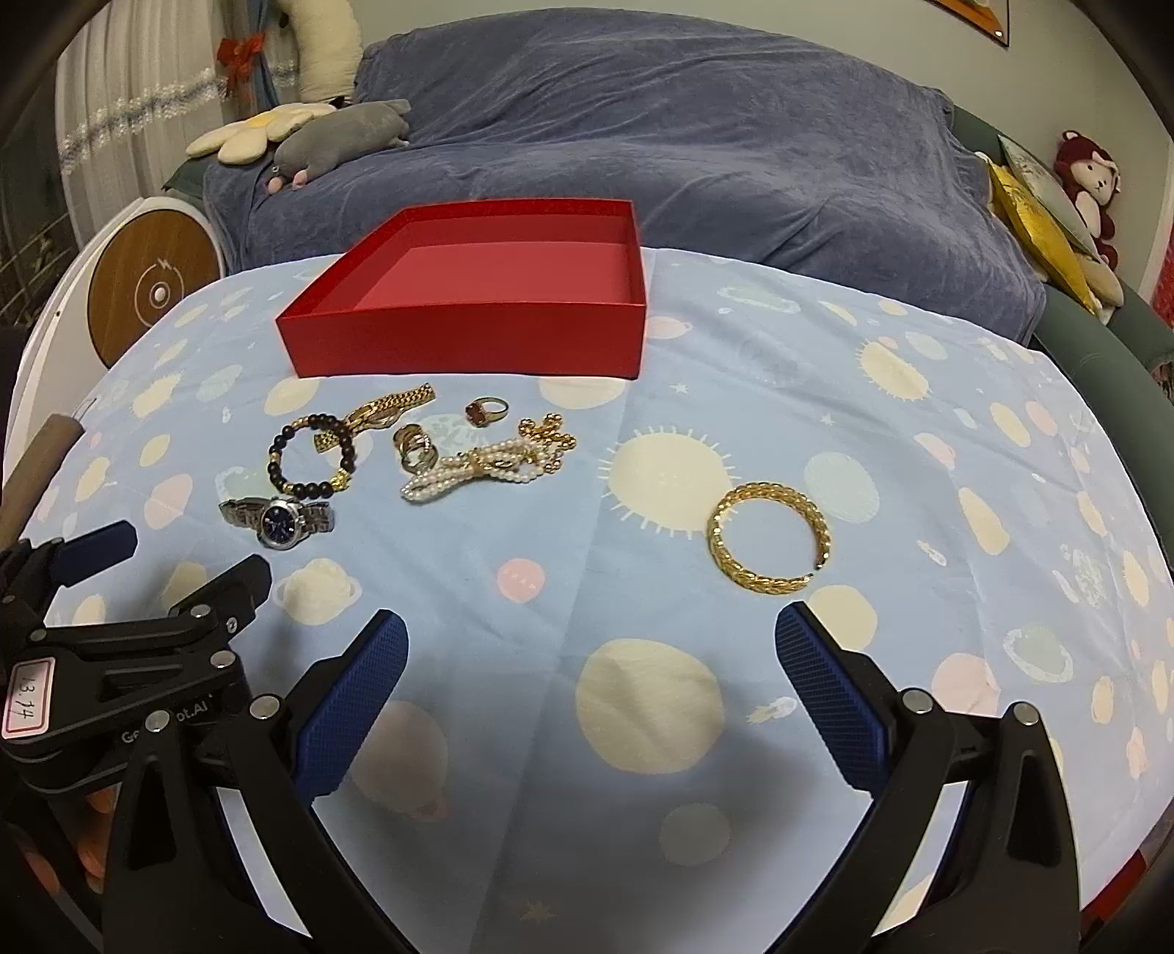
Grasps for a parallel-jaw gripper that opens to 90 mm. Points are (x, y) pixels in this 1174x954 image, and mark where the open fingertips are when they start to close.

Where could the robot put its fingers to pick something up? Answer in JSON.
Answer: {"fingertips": [[466, 447], [481, 498]]}

